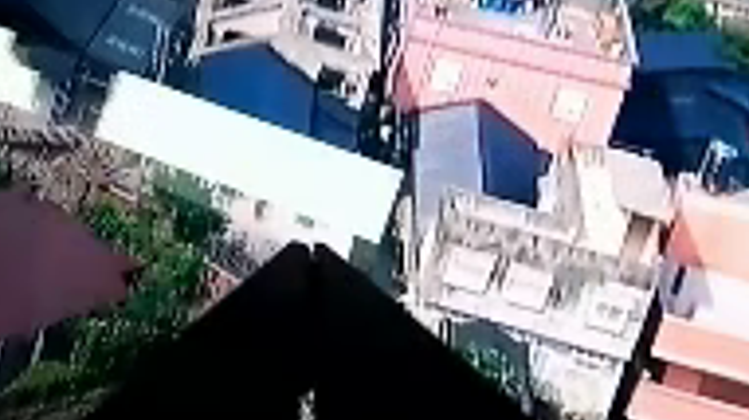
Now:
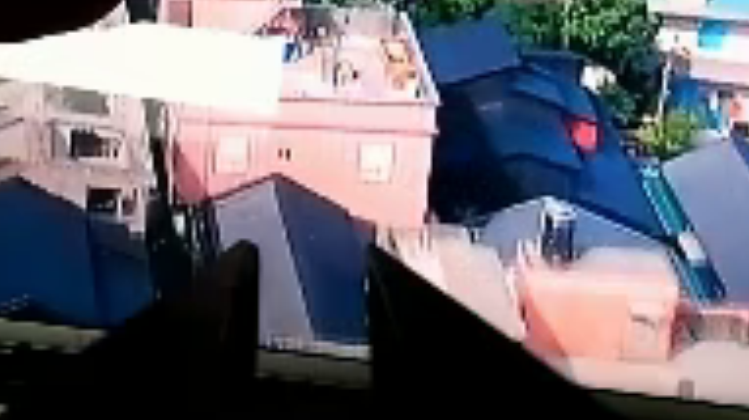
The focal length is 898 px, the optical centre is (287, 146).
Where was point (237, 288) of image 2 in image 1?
on the gripper
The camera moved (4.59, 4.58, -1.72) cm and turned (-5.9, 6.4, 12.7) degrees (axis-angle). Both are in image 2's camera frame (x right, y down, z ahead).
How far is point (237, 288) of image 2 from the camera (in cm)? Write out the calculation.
Match in image 1: it moves with the camera, so can't triangulate
Depth by eye ≈ 17.1 cm
